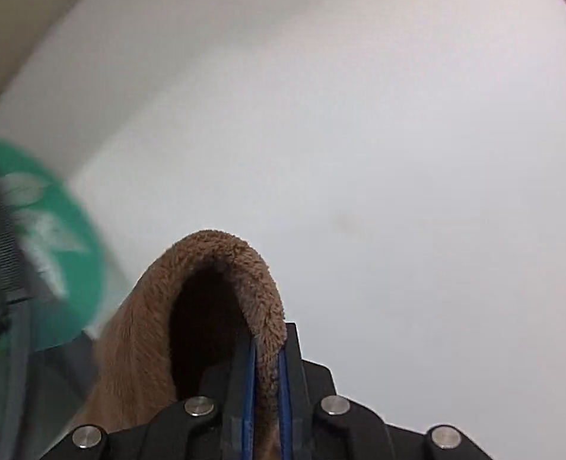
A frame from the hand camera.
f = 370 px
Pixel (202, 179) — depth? It's about 73.4 centimetres away.
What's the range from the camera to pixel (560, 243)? 70.9 centimetres from the camera.
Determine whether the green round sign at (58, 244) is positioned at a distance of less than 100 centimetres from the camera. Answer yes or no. yes
